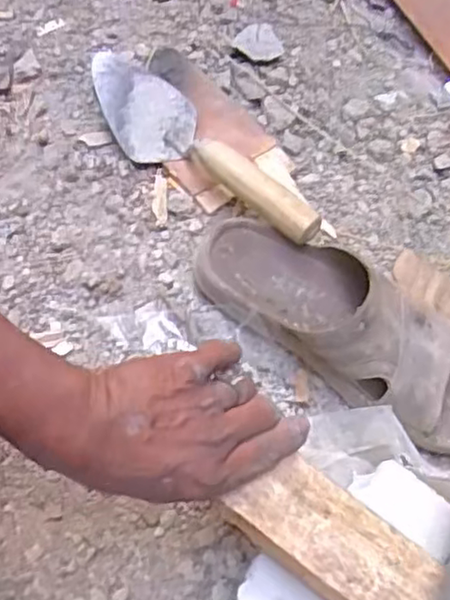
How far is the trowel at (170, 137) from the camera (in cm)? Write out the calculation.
Edge pixels: (91, 57), (303, 244)
Physical size ≈ 27.7 cm
Size in the image = √((303 - 91)² + (244 - 57)²) = 283 px
Focal length ≈ 660 px
Distance = focal length × physical size / size in the image = 660 × 27.7 / 283 = 64.6 cm
